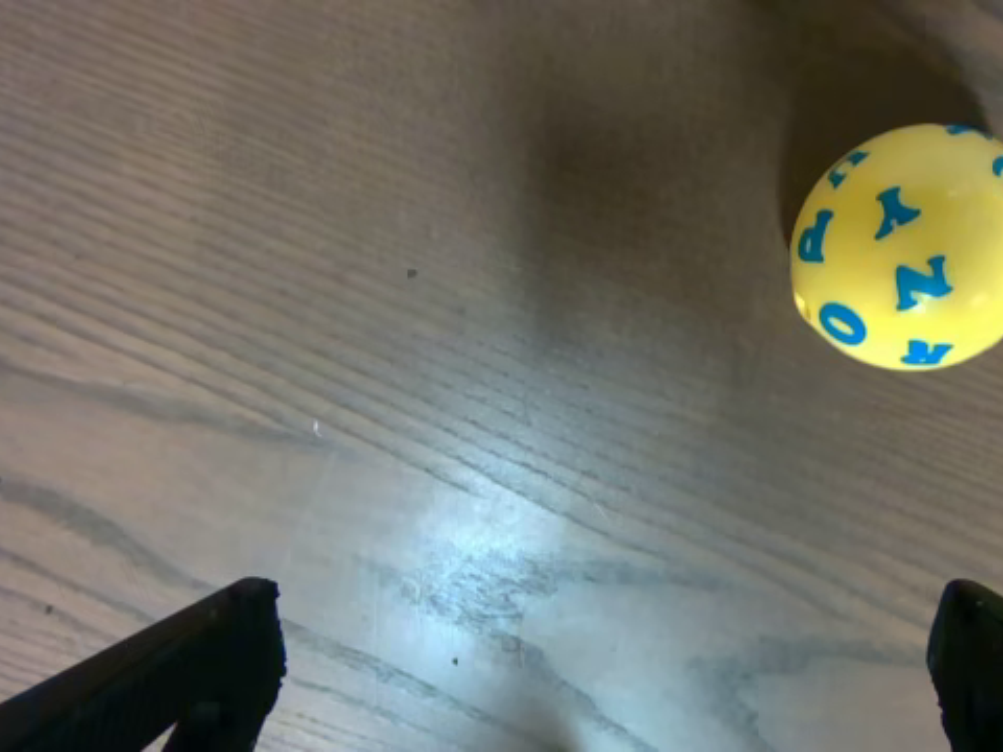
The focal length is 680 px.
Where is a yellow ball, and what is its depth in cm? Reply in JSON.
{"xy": [922, 237], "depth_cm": 16.0}
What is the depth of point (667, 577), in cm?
23.5
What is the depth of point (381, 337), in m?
0.228
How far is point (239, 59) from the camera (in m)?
0.218
